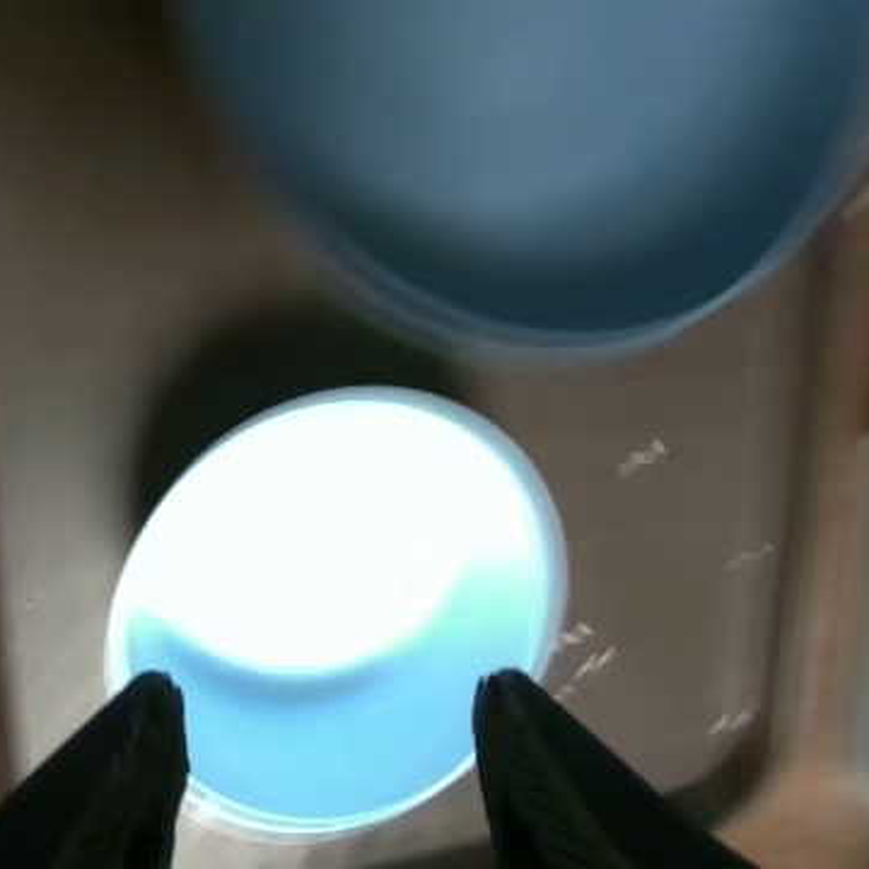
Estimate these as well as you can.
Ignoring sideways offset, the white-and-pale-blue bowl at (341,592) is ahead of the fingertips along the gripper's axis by 13 cm.
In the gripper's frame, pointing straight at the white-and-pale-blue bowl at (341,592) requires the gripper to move down.
